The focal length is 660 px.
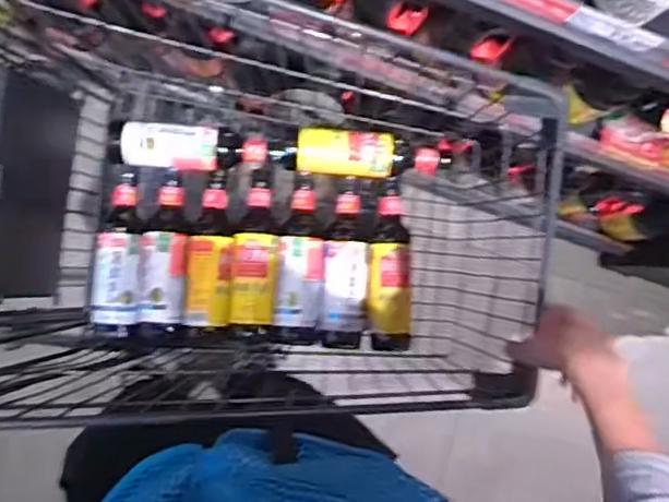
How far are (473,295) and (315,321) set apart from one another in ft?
0.760

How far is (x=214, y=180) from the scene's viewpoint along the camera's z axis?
3.146 ft

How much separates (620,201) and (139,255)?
84.2cm

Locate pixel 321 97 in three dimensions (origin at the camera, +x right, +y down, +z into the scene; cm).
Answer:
(-2.0, -23.3, 100.6)

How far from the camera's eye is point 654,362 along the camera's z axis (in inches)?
63.75

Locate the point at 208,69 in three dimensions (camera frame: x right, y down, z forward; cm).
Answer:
(-18.5, -26.8, 97.8)

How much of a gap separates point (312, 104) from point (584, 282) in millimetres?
955

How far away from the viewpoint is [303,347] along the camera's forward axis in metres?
0.956

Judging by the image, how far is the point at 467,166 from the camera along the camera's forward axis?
98.8cm

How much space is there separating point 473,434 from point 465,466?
6.8 centimetres

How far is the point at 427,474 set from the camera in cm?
141.4

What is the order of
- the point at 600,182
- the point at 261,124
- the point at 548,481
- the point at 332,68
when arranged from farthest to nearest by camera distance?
the point at 548,481
the point at 600,182
the point at 261,124
the point at 332,68

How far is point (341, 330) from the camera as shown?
37.95 inches

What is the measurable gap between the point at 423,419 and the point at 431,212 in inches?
24.51

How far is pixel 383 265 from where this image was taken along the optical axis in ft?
3.060

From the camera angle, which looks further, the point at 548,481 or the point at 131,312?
the point at 548,481

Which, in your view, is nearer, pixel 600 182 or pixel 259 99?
pixel 259 99

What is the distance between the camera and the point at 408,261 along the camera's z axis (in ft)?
3.116

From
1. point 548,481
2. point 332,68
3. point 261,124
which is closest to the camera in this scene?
point 332,68

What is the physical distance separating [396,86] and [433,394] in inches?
17.38

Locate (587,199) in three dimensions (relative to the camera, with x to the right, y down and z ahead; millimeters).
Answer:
(478, -98, 1252)

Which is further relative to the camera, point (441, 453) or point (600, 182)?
point (441, 453)

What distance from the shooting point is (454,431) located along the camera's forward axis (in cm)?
141.9
